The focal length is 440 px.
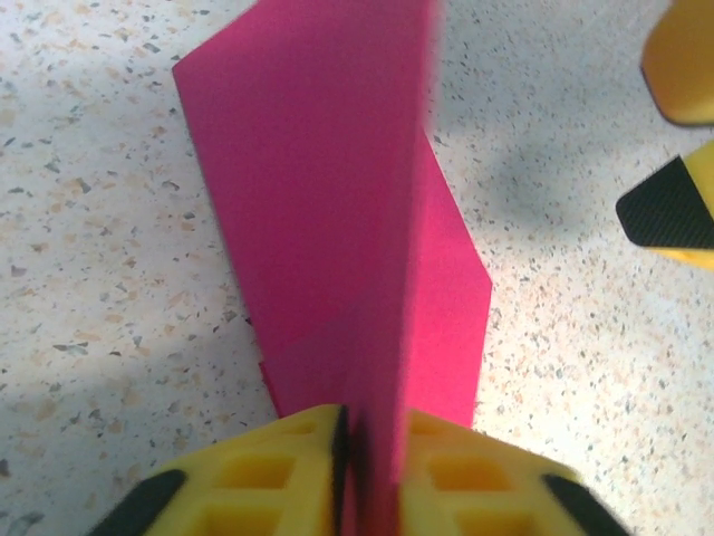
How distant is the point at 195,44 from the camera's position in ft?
0.489

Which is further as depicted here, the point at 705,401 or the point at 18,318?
the point at 705,401

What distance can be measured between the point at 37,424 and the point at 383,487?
7.7 cm

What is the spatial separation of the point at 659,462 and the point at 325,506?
0.552ft

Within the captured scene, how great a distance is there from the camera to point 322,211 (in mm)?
130

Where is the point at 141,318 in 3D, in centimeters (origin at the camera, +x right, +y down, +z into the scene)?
(-5.5, 1.3, 10.9)

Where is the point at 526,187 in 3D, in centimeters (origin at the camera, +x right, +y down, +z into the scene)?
(7.8, -3.7, 19.9)

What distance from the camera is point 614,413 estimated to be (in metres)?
0.168

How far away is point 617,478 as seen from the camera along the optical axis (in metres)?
0.157

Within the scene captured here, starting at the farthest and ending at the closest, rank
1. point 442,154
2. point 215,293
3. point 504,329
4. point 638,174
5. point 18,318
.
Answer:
1. point 638,174
2. point 442,154
3. point 504,329
4. point 215,293
5. point 18,318

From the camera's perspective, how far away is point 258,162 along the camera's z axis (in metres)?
0.134

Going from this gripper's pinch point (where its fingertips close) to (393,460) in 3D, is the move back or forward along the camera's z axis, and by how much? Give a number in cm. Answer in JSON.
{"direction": "back", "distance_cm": 2.6}

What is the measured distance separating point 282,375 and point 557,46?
269 mm

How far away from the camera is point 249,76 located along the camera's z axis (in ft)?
0.464

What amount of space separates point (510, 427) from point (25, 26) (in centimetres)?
19.4

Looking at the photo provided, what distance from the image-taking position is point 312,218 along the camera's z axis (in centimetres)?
13.0

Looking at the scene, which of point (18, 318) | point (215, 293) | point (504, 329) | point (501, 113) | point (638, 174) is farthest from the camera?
point (638, 174)

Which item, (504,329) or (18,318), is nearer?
(18,318)

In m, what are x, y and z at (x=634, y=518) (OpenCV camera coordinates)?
(0.099, 0.089, 0.153)

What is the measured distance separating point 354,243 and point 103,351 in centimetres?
7.0

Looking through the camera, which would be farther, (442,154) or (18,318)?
(442,154)

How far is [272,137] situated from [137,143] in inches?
1.55

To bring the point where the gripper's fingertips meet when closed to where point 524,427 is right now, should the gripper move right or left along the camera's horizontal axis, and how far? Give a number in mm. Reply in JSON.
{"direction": "right", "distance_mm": 56}

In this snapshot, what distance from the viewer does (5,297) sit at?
0.099 metres

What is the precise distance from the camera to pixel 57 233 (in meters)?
0.108

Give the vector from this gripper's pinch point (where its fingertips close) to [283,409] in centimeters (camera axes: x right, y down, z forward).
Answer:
(-2.1, 0.3, 2.1)

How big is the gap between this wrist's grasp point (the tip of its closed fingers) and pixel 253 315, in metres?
0.046
